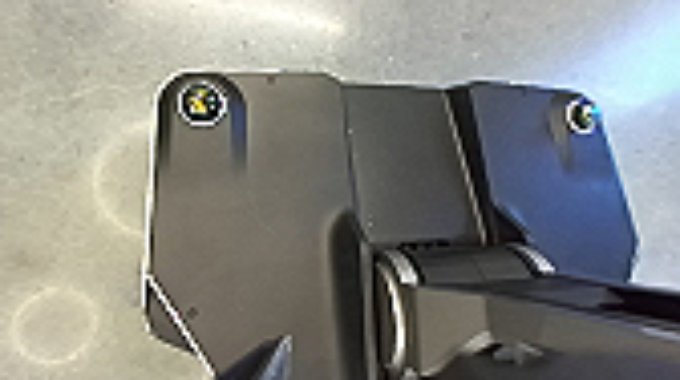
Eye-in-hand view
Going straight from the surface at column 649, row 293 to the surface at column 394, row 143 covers 32.7 cm.
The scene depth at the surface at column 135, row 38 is 70.8 cm.
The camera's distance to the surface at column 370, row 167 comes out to 49.8 cm.
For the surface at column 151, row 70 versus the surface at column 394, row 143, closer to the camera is the surface at column 394, row 143.
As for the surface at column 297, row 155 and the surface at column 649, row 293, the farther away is the surface at column 297, row 155.
